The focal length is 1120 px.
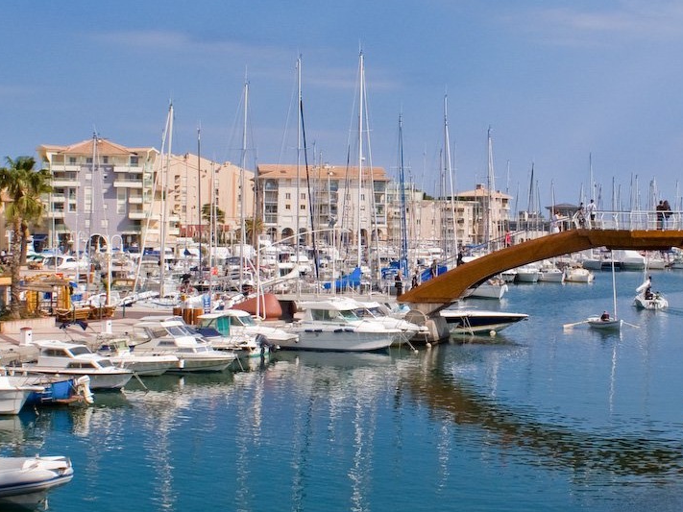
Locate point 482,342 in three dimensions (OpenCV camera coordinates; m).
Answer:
(8.05, 4.94, 63.72)

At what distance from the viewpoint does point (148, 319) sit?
196ft

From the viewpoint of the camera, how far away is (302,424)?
124ft

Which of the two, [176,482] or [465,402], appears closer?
[176,482]

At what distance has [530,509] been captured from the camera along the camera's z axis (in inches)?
1035

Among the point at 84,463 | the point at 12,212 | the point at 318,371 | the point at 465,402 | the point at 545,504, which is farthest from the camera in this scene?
the point at 12,212

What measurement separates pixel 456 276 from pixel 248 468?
2928 centimetres

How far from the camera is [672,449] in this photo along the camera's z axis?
33.2 m

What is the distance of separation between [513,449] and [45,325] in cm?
3055

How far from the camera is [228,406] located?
41149 mm

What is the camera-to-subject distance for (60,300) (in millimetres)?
64853

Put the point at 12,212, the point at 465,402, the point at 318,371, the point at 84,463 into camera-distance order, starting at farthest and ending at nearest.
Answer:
the point at 12,212
the point at 318,371
the point at 465,402
the point at 84,463

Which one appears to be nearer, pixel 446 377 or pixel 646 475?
pixel 646 475

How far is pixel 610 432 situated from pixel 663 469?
5.76 m

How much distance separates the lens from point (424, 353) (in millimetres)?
58023

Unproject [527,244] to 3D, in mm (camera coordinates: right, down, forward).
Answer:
(8987, -550, 53686)

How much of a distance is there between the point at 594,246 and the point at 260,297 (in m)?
21.3

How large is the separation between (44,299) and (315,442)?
44.7 metres

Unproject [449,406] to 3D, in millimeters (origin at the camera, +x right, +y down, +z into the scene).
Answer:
(4055, 5681, 42189)

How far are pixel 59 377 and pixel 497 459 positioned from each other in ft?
56.6

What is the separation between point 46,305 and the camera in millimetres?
67704

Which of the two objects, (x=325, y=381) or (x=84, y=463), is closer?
(x=84, y=463)

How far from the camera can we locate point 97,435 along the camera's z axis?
3549cm
